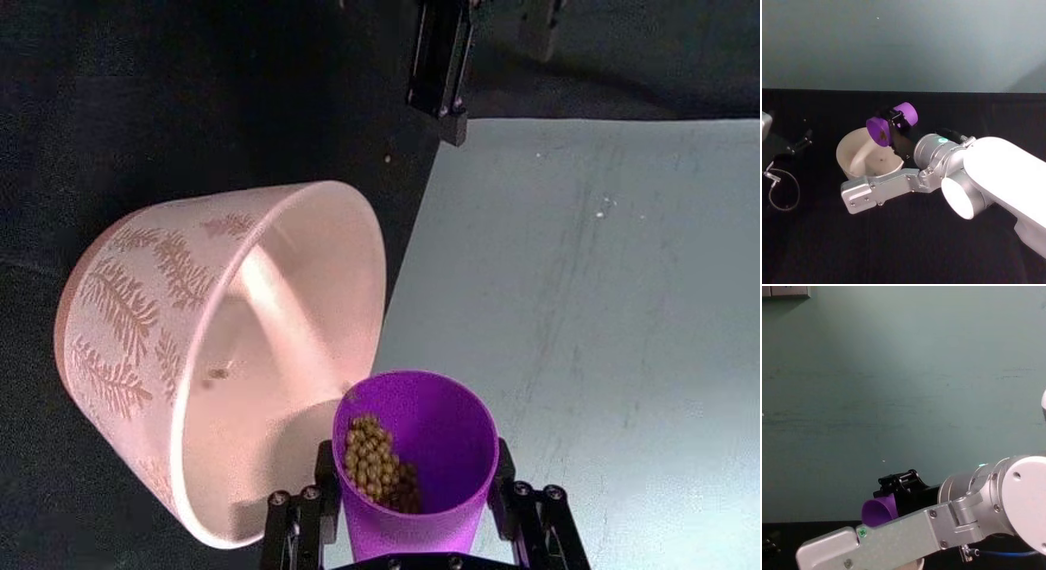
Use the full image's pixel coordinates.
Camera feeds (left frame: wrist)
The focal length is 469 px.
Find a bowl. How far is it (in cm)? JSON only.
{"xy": [119, 309], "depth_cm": 13.8}
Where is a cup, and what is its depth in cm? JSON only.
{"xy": [443, 442], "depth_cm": 16.6}
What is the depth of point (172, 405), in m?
0.118
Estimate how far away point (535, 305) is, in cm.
71.7
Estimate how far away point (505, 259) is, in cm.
74.9
